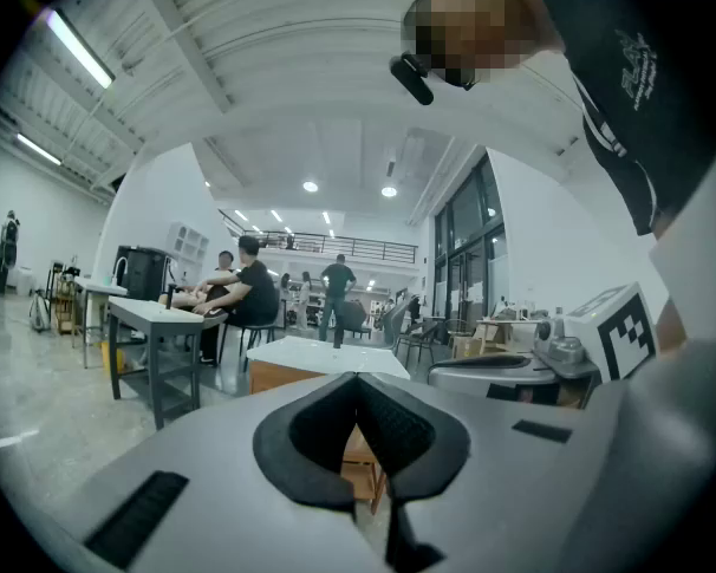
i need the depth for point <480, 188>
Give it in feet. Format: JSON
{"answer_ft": 11}

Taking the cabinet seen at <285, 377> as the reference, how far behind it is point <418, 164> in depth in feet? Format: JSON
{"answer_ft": 12}

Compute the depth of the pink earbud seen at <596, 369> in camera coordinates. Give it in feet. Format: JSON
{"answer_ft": null}

